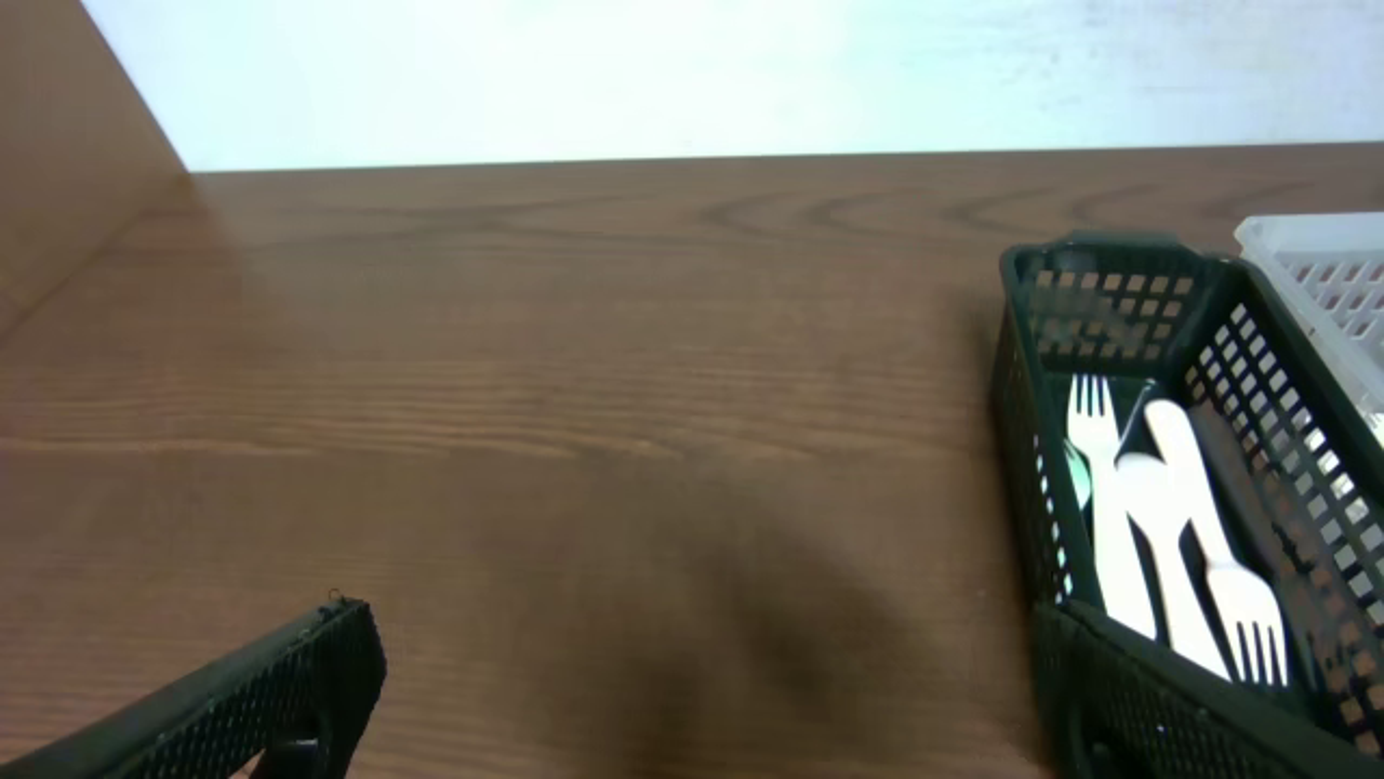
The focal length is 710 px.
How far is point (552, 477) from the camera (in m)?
0.40
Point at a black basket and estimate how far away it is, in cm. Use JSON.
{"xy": [1140, 312], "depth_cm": 39.0}
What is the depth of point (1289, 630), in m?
0.31
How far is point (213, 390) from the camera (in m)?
0.46
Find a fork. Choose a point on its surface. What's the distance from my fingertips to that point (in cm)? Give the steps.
Where the fingertips would meet: at (690, 638), depth ≈ 9.5 cm
Fork: at (1242, 593), depth ≈ 31.7 cm
Forward = object depth - fingertip depth = 31.7 - 9.5 = 22.2 cm
Right of the fingertips ≈ 25.0 cm
Down from the fingertips ≈ 5.9 cm
Distance = sqrt(forward^2 + right^2 + down^2) = sqrt(22.2^2 + 25.0^2 + 5.9^2) = 34.0 cm
